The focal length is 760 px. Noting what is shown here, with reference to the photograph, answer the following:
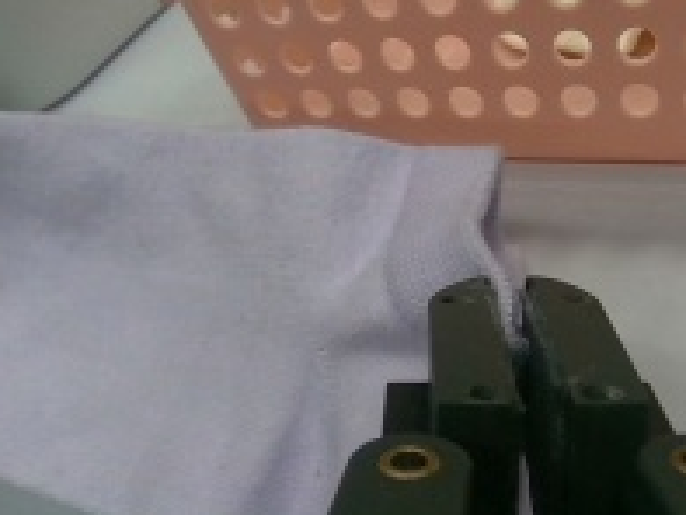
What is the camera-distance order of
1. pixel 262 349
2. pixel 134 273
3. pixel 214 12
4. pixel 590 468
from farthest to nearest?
pixel 214 12
pixel 134 273
pixel 262 349
pixel 590 468

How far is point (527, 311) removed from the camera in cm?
10.7

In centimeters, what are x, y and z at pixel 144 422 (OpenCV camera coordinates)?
(-3.9, 3.3, 15.4)

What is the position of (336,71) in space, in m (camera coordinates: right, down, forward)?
(-0.001, -0.050, 0.208)

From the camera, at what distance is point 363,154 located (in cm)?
16.5

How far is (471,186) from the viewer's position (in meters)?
0.15

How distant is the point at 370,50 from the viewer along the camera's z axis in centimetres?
19.7

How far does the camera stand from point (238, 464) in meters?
0.13

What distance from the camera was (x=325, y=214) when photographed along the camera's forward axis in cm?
15.9

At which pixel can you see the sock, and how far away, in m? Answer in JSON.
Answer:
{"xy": [165, 318], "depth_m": 0.167}

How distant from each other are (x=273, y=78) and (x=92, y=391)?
0.10m

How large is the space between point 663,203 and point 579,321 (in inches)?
4.19

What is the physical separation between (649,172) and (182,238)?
11.8 centimetres

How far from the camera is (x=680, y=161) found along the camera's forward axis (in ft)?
0.61

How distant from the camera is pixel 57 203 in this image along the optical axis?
0.18 meters

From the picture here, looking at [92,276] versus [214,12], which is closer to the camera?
[92,276]

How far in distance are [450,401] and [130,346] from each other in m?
0.11

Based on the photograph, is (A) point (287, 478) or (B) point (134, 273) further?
(B) point (134, 273)
